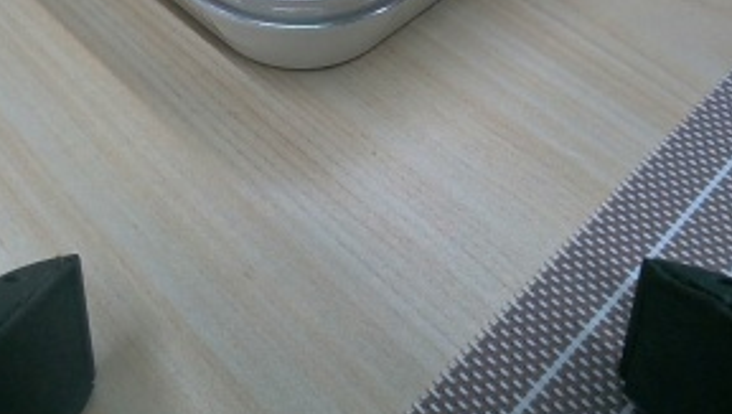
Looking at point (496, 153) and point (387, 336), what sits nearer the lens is point (387, 336).
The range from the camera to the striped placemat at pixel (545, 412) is 9.5 cm.
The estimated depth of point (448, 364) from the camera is 9.8 cm.
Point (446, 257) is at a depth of 10.9 cm.
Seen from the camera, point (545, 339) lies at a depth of 10.2 cm.
